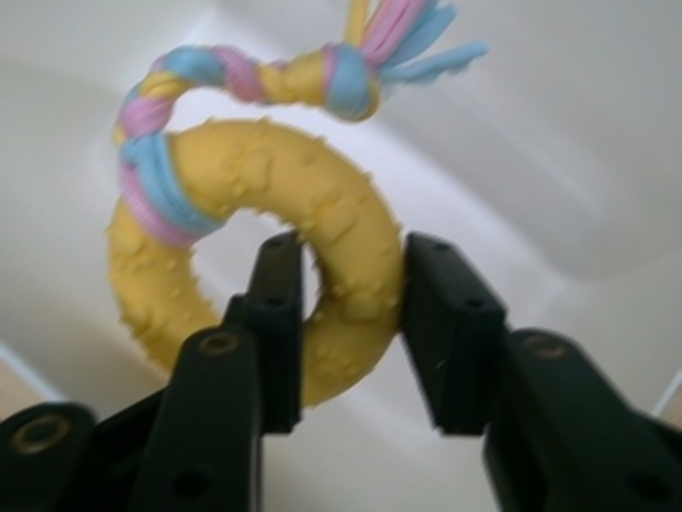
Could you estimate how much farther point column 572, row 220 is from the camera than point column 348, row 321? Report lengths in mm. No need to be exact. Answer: Roughly 130 millimeters.
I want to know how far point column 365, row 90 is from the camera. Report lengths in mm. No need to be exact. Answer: Roughly 97 millimeters.
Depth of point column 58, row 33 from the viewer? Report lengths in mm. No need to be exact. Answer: Roughly 184 millimeters.
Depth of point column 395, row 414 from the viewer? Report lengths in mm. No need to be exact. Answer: Roughly 218 millimeters.
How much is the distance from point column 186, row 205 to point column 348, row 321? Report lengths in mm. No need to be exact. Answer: Roughly 40 millimeters.
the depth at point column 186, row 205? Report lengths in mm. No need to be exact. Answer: Roughly 88 millimeters.
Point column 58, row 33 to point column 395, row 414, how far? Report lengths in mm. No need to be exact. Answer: Roughly 221 millimeters.
